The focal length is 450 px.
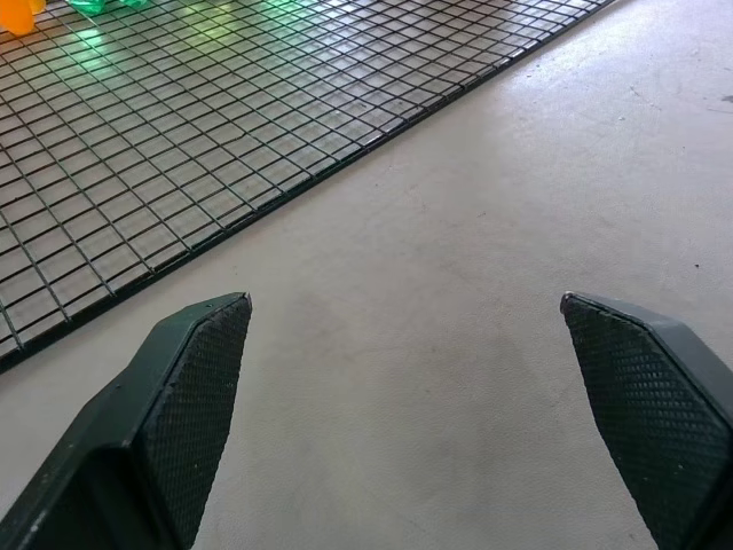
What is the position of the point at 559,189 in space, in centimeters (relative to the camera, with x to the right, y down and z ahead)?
(7.2, -3.3, 17.5)

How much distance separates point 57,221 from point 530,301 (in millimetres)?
162

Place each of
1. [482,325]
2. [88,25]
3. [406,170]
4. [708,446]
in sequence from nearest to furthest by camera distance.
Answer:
[708,446] < [482,325] < [406,170] < [88,25]

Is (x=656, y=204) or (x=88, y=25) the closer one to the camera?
(x=656, y=204)

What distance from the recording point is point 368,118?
20.3cm

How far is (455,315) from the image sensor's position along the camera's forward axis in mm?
137

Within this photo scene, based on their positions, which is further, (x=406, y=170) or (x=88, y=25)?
(x=88, y=25)

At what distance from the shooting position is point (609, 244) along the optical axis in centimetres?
15.6

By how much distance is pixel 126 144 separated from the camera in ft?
0.620

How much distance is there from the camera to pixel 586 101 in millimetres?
218

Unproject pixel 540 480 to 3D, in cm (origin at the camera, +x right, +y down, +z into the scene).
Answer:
(3.9, 4.8, 10.5)

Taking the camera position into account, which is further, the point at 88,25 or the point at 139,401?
the point at 88,25

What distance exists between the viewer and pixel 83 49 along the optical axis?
0.237m

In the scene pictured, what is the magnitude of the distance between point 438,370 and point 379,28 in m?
0.220

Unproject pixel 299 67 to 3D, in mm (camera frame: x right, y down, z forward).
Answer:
(-37, -107, 232)

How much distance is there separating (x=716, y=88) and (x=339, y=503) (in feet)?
0.866

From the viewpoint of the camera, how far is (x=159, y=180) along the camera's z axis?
175 millimetres

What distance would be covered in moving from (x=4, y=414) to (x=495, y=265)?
0.479ft

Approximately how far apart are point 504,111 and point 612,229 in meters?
0.082

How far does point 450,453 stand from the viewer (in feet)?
0.361

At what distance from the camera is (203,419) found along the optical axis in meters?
0.074

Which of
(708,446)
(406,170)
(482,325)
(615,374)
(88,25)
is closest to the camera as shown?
(708,446)

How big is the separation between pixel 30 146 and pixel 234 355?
162mm
